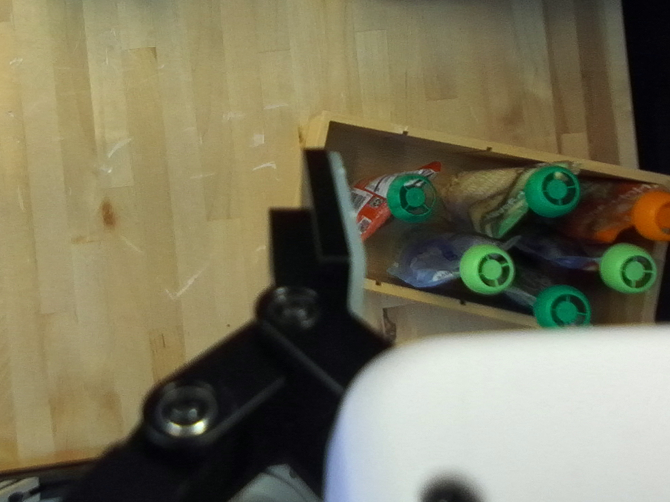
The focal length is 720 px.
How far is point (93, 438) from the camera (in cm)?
58.5
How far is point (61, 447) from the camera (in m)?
0.583
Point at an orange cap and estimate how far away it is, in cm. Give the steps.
Pixel: (662, 212)
Endpoints: (653, 240), (669, 193)
Apparent size = sqrt((669 - 653)**2 + (240 - 193)**2) = 50 px
Actual size ~ 3.1 cm
Distance = focal length * actual size / apparent size = 720 * 3.1 / 50 = 44.6 cm
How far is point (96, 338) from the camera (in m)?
0.587
